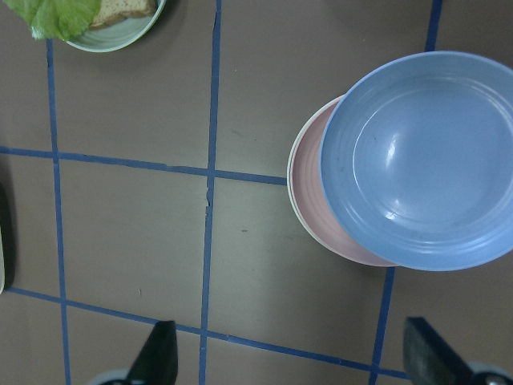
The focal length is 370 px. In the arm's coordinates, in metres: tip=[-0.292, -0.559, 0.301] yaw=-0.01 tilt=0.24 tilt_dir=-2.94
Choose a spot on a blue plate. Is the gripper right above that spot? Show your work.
Blue plate: pixel (415, 162)
Where the gripper would land: (329, 199)
Gap right in the picture ≈ 0.092 m
Gap up in the picture ≈ 0.049 m
Picture right, in the arm's axes = (cos(yaw), sin(yaw)) = (cos(-0.01), sin(-0.01)) = (1.000, -0.010)
Picture up, in the arm's axes = (-sin(yaw), cos(yaw)) = (0.010, 1.000)
Move = gap right × picture right + gap up × picture up = 0.092 × (1.000, -0.010) + 0.049 × (0.010, 1.000) = (0.092, 0.048) m
Goal = tip + move = (-0.292, -0.559) + (0.092, 0.048) = (-0.200, -0.511) m
Length of the move = √(0.092² + 0.048²) = 0.104 m
Lined up (within 0.02 m)? 0.104 ≥ 0.02, so no
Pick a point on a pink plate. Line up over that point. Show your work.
Pink plate: pixel (314, 214)
Where the gripper would land: (329, 199)
Gap right in the picture ≈ -0.017 m
Gap up in the picture ≈ -0.016 m
Picture right, in the arm's axes = (cos(yaw), sin(yaw)) = (cos(-0.01), sin(-0.01)) = (1.000, -0.010)
Picture up, in the arm's axes = (-sin(yaw), cos(yaw)) = (0.010, 1.000)
Move = gap right × picture right + gap up × picture up = -0.017 × (1.000, -0.010) + (-0.016) × (0.010, 1.000) = (-0.017, -0.016) m
Goal = tip + move = (-0.292, -0.559) + (-0.017, -0.016) = (-0.309, -0.575) m
Length of the move = √((-0.017)² + (-0.016)²) = 0.023 m
Lined up to begin with (within 0.02 m)? 0.023 ≥ 0.02, so no
